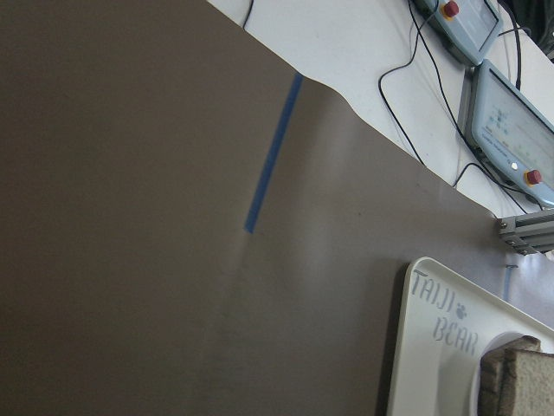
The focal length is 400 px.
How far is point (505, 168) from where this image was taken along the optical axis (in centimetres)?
68.7

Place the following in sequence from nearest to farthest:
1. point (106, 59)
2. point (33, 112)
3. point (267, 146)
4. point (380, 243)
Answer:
point (33, 112) → point (106, 59) → point (267, 146) → point (380, 243)

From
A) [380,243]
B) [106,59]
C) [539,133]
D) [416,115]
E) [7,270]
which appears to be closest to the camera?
[7,270]

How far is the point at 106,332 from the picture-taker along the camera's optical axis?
0.930 ft

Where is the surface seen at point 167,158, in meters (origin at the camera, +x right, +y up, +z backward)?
(-0.091, 0.043, -0.332)

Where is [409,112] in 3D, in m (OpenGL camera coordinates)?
(0.205, 0.152, -0.623)

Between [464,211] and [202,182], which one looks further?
[464,211]

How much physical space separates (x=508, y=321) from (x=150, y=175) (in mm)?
492

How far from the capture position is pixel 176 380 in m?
0.300

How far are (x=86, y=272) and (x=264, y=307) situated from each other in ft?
0.479

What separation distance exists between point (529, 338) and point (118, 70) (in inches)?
22.03

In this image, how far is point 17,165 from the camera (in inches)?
10.90

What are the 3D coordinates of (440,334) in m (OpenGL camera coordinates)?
(0.187, -0.143, -0.463)

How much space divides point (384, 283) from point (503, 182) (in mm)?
407

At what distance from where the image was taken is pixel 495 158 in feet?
2.240

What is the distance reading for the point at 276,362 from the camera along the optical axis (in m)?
0.348

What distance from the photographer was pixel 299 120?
41.4 cm

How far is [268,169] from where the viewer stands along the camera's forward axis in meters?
0.383

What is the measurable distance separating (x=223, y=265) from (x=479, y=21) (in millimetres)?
738

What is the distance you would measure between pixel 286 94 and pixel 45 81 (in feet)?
0.720

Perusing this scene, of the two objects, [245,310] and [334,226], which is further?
[334,226]

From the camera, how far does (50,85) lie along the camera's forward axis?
299 millimetres

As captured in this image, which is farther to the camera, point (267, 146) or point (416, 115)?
point (416, 115)
